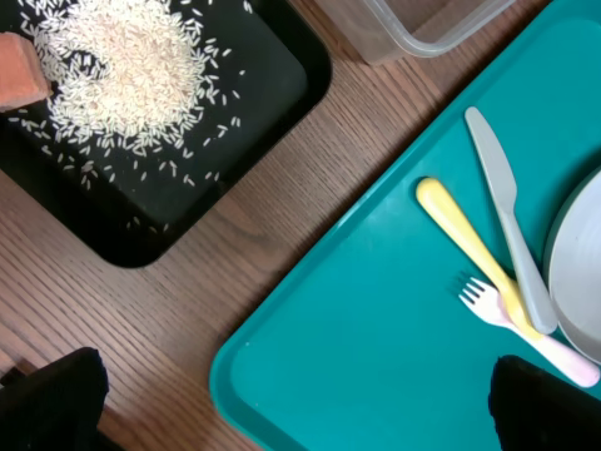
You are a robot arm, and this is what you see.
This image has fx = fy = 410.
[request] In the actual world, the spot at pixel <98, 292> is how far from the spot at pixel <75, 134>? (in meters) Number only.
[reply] 0.11
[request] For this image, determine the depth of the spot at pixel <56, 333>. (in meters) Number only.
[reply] 0.30
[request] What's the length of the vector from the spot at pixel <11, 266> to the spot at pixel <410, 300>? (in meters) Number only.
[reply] 0.29
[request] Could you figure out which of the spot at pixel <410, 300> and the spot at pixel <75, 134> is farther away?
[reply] spot at pixel <410, 300>
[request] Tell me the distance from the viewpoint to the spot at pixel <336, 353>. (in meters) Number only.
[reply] 0.32
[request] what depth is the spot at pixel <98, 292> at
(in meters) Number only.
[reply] 0.29
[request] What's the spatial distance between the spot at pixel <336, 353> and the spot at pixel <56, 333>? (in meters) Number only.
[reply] 0.21
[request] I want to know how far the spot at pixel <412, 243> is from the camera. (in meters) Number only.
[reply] 0.31
